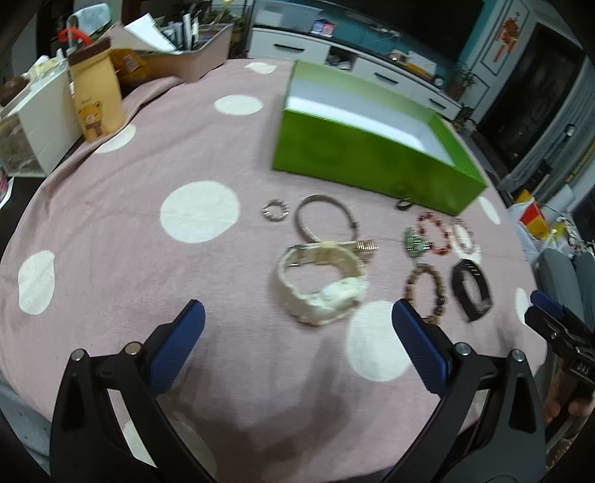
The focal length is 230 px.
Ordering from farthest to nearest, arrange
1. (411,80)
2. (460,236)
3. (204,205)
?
(411,80) > (460,236) > (204,205)

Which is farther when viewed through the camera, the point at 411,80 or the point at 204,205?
the point at 411,80

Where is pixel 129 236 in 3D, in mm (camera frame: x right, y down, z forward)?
(-141, 0, 155)

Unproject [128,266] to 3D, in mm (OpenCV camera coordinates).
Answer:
(-133, 24, 142)

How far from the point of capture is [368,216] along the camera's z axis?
0.757 feet

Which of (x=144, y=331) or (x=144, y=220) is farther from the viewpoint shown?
(x=144, y=220)

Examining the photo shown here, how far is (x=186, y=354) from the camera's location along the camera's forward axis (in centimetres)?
8.4

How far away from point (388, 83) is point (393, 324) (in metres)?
2.076

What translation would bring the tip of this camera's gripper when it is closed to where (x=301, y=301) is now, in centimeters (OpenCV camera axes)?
(0.2, 0.6, 0.7)

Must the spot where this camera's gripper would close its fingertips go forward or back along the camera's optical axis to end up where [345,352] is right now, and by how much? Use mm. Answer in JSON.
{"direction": "forward", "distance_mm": 22}

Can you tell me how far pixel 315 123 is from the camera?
18.3 centimetres

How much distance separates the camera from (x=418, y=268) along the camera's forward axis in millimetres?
207

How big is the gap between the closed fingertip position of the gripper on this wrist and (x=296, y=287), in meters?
0.042

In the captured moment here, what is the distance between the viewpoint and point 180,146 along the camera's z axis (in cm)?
22.1

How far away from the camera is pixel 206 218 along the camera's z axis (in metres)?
0.184

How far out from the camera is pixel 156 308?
0.441 ft

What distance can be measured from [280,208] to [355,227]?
7.4cm

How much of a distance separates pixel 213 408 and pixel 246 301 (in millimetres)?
83

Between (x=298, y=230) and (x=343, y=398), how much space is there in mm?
143

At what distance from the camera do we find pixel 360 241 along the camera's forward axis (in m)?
0.196

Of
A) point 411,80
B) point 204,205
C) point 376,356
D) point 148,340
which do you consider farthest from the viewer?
point 411,80

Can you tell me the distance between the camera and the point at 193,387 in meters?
0.114

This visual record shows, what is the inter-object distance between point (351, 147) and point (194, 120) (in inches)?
8.07

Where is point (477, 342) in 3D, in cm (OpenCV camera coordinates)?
(20.6, 12.2, 17.9)

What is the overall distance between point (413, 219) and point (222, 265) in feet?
0.712

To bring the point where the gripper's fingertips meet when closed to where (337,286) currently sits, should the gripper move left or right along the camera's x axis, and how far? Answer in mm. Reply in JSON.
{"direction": "right", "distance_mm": 25}

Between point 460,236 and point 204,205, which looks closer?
point 204,205
